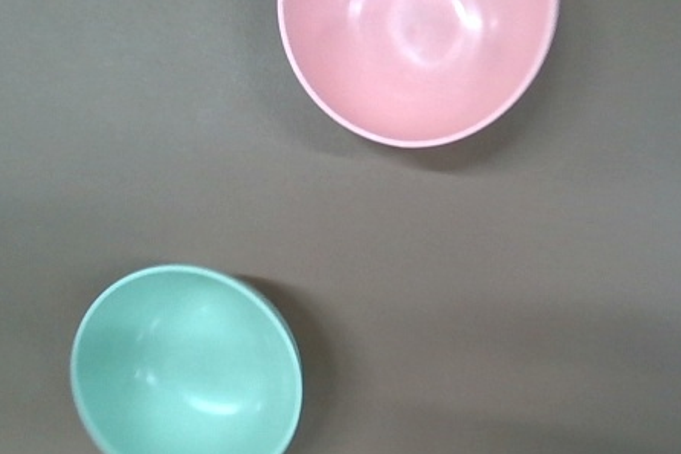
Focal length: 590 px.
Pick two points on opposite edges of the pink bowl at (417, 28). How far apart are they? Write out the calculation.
Real size ~ 13.2 cm
Edges: (281, 35), (551, 35)
Size in the image = 551 - 281 = 270 px
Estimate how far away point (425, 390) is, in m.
0.376
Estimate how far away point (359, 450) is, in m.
0.388
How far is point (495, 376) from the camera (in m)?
0.370
